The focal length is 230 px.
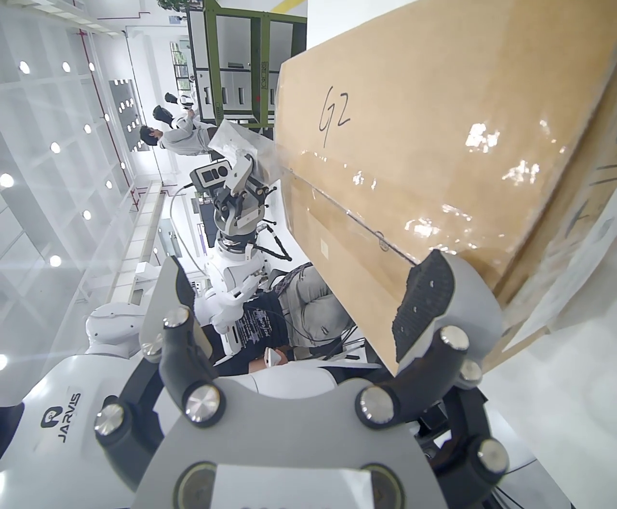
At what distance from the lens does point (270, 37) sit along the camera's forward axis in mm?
1486

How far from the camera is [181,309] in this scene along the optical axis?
0.082 metres

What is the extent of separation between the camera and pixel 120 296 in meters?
4.883

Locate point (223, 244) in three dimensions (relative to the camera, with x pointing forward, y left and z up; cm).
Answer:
(38.6, 13.2, 0.5)

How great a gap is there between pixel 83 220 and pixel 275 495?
6.340 metres

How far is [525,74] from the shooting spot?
63 millimetres

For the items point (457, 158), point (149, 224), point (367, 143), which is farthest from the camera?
point (149, 224)

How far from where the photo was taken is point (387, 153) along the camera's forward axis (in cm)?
12.6

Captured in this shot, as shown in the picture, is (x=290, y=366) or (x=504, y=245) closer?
(x=504, y=245)

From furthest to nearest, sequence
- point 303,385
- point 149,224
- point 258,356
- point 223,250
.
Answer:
point 149,224
point 258,356
point 303,385
point 223,250

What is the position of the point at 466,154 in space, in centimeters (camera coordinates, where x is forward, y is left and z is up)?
(8.6, -6.4, 3.7)

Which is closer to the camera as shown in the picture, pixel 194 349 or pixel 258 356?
pixel 194 349

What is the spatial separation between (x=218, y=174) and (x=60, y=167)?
595.9cm

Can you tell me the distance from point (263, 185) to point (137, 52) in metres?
7.247

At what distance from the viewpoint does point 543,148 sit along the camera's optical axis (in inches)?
2.51

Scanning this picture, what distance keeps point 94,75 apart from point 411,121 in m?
8.052

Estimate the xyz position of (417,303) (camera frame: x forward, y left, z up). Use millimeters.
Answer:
(82, -41, -20)

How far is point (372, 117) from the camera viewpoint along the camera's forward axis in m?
0.132

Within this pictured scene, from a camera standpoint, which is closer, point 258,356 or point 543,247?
point 543,247

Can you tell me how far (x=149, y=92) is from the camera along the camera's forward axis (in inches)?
205.93

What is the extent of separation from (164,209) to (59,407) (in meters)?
6.680

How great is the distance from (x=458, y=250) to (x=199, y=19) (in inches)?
83.85

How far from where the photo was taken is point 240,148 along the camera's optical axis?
0.304m
